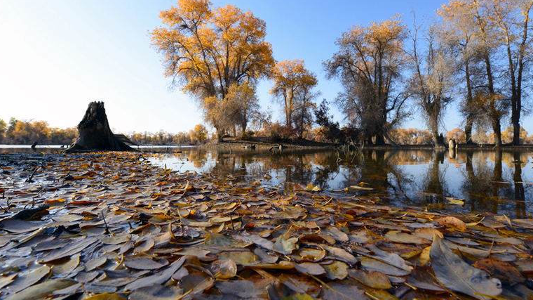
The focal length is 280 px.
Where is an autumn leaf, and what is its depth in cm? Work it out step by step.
Position in the image: (461, 272)
Endpoints: (429, 252), (496, 295)
Size in pixels = √((496 - 429)² + (295 - 252)²) = 80 px
Actual size ≈ 5.3 cm
Distance = focal length · actual size / size in pixels = 280 · 5.3 / 80 = 18.6 cm
